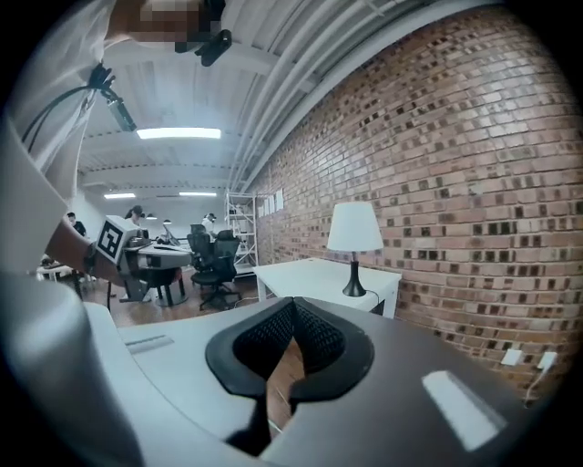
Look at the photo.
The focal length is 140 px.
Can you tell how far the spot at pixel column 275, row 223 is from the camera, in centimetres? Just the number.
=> 212.6
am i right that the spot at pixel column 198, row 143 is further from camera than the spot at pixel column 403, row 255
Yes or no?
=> yes
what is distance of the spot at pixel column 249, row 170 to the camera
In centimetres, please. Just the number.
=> 366.7
